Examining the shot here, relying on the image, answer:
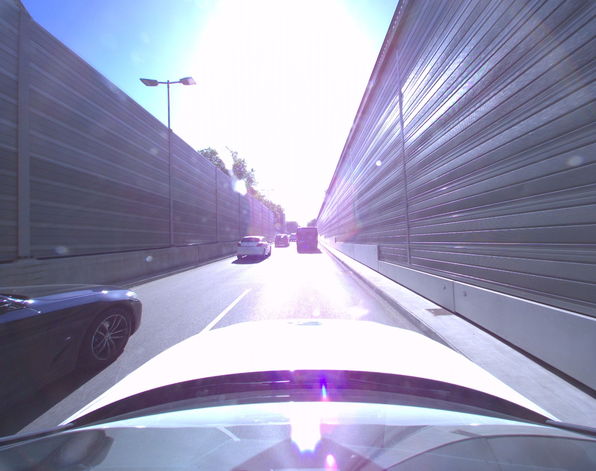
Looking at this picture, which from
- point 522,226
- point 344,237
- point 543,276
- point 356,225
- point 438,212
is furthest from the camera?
point 344,237

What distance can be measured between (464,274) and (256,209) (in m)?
24.1

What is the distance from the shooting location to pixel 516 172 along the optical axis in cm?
256

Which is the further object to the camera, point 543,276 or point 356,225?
point 356,225

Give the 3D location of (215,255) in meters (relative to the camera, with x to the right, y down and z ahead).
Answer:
(-5.36, 1.29, 13.77)

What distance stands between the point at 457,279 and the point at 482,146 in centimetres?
202

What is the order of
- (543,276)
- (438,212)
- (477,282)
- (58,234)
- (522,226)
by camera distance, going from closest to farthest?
(543,276), (522,226), (477,282), (438,212), (58,234)

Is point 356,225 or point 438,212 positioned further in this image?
point 356,225

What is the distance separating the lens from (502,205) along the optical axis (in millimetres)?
2764

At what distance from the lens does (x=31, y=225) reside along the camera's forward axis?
4785 millimetres

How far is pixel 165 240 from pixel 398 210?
8943 millimetres

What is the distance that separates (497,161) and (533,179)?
0.58m

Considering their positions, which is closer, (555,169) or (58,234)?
(555,169)

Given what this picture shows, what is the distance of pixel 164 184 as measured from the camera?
943 cm

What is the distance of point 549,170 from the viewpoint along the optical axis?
2208mm

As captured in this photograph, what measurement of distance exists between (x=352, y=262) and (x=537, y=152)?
8.27 m

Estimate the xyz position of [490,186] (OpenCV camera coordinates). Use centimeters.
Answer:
(245, -61, 291)

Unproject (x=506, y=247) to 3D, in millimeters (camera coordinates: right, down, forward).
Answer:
(2513, 160, 2740)

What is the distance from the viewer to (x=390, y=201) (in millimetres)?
6419

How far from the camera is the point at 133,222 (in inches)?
299

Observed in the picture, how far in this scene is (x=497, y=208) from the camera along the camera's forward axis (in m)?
2.85

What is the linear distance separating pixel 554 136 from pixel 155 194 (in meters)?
10.6

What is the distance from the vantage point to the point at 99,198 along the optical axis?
638cm
